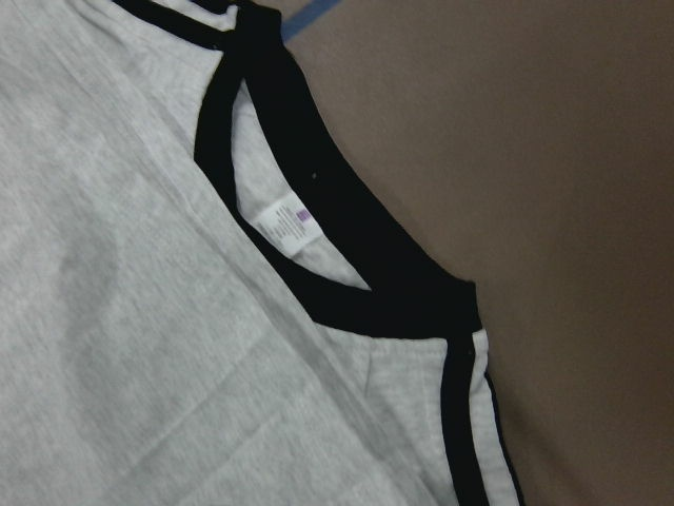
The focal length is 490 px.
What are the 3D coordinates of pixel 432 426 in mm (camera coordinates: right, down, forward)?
(39, 72, 202)

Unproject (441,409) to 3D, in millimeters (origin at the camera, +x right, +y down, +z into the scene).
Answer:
(43, 66, 203)

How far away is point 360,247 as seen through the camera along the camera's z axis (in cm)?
22.2

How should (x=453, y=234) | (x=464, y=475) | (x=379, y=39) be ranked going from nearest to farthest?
(x=464, y=475) < (x=453, y=234) < (x=379, y=39)

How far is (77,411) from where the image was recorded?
22.1cm

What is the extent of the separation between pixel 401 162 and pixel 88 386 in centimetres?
17.7

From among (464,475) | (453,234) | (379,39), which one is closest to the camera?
(464,475)

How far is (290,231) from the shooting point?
0.228m

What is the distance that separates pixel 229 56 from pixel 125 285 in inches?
4.88

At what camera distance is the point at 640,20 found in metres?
0.226

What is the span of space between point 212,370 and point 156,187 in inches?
3.71

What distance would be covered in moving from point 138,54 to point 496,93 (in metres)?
0.182

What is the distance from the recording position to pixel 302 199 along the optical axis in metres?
0.230

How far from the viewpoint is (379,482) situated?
0.198 metres

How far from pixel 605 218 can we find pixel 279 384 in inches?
6.27

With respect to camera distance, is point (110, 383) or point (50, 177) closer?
point (110, 383)

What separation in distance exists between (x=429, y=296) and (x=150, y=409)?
0.439ft

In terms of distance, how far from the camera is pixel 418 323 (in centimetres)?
21.1

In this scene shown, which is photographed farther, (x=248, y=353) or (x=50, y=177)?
(x=50, y=177)

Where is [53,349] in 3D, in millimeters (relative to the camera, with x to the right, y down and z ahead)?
(-135, 46, 230)

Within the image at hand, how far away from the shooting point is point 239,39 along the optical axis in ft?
0.804

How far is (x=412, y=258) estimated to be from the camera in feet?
0.715

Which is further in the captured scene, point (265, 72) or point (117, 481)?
point (265, 72)
